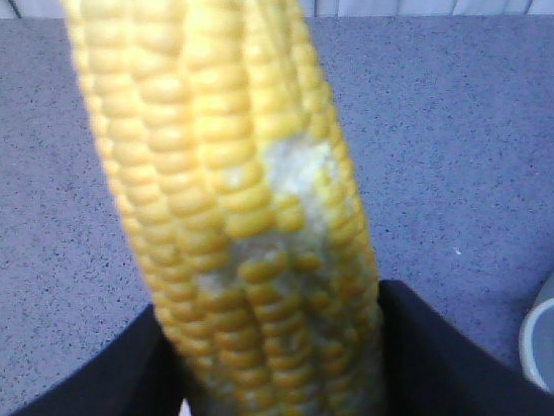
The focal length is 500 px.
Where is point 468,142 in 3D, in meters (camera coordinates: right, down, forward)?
(0.193, -0.065, 0.501)

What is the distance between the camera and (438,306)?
0.429 meters

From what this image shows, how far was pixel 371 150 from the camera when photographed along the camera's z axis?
1.655 feet

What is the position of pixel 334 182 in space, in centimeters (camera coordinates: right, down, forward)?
(1.0, -0.5, 8.8)

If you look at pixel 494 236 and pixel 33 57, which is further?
pixel 33 57

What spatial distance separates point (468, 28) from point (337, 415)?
56.6 centimetres

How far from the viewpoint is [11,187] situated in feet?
1.682

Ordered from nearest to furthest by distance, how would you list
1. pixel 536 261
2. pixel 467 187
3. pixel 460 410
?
pixel 460 410 < pixel 536 261 < pixel 467 187

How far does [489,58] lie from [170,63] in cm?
55.2

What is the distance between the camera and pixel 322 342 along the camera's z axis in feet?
0.313

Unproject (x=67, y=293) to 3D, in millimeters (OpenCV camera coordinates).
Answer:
(-190, 77, 459)

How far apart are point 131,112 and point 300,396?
6.1 centimetres

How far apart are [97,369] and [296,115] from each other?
0.174 ft

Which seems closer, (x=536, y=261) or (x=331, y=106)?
(x=331, y=106)

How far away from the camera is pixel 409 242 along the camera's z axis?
1.504 ft

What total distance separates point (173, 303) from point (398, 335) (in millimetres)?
45

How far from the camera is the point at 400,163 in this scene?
19.53 inches

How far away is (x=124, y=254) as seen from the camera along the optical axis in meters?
0.471

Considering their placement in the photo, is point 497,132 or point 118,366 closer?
point 118,366

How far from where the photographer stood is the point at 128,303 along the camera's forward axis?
0.451 m

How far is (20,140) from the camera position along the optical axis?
1.767 ft

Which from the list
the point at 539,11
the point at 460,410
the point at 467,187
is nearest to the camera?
the point at 460,410
